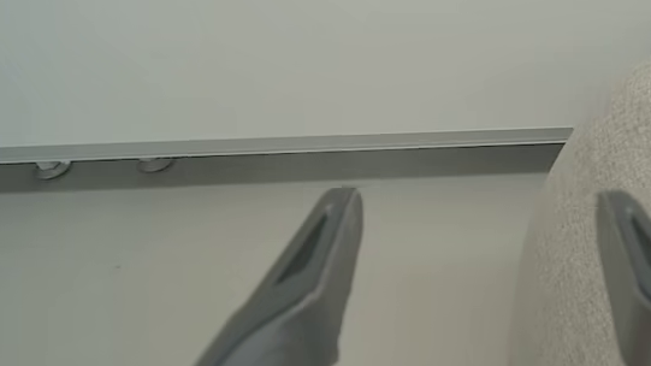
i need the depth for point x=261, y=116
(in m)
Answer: ~0.595 meters.
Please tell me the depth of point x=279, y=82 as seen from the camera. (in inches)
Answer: ~22.2 inches.
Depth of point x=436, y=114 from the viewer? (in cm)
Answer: ~56.8 centimeters.
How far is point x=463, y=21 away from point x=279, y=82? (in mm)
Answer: ~179 millimeters.
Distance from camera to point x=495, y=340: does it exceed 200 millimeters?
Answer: Yes.
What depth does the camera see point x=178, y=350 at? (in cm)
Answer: ~54.4 centimeters.
